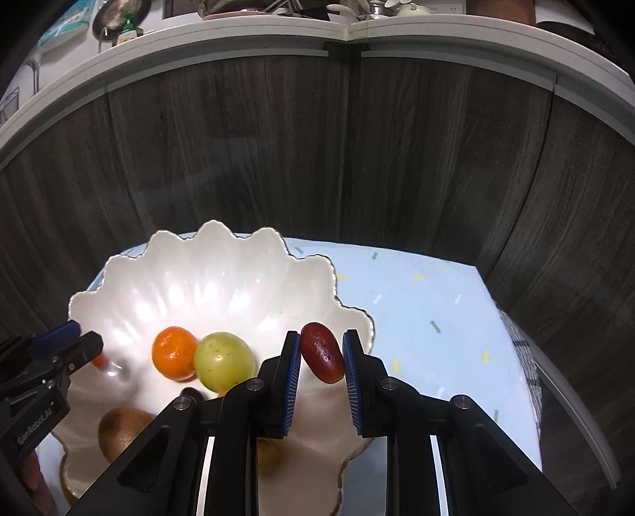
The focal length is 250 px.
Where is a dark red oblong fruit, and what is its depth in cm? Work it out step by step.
Location: (321, 353)
Edge pixels: (305, 361), (338, 345)
Size in pixels = √((338 − 305)² + (361 − 345)²) = 37 px
Real size ≈ 1.7 cm
Distance from the camera = focal length × real size / size in pixels = 250 × 1.7 / 37 = 11.5 cm
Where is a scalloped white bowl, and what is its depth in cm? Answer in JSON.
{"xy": [206, 254], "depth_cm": 22.5}
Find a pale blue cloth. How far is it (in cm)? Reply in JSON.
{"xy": [429, 301], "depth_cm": 24.8}
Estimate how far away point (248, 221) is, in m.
0.486
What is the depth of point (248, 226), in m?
0.493
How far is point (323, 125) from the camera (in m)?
0.428
